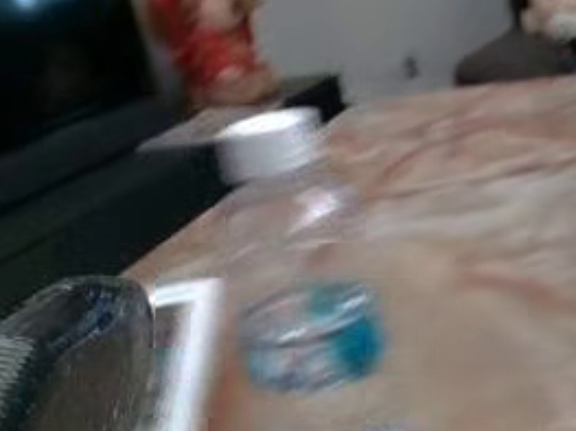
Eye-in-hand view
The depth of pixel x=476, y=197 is 64.4 centimetres.
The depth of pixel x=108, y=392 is 8.9 centimetres.
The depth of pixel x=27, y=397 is 7.1 centimetres.
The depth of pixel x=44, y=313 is 8.5 centimetres.
